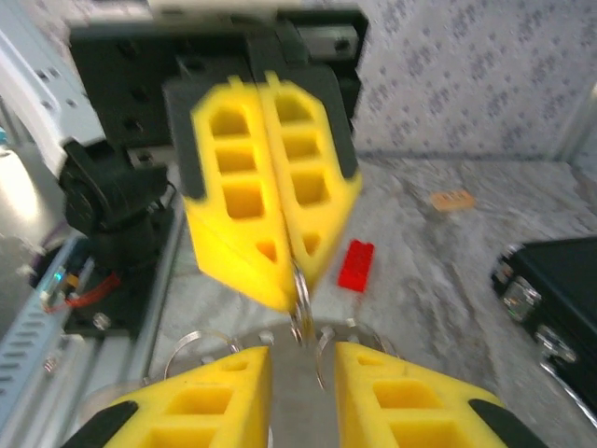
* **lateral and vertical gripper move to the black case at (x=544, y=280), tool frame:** Right: 23 centimeters, down: 12 centimeters
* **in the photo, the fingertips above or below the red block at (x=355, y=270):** Below
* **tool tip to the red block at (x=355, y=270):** 32 centimeters
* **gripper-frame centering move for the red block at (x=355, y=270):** Right: 6 centimeters, down: 15 centimeters
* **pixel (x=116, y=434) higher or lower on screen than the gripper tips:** Lower
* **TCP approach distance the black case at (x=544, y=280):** 22 centimeters
